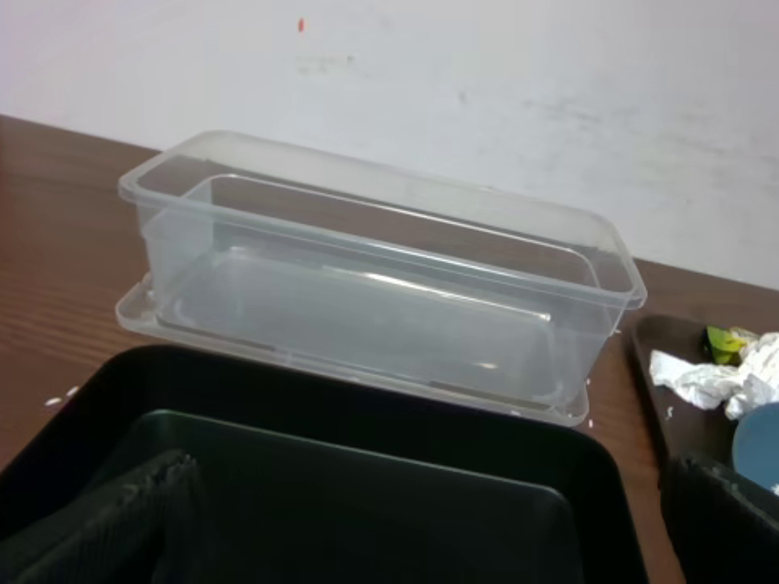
How far off are the gripper fingertips from the black tray at 378,485, in m?
0.201
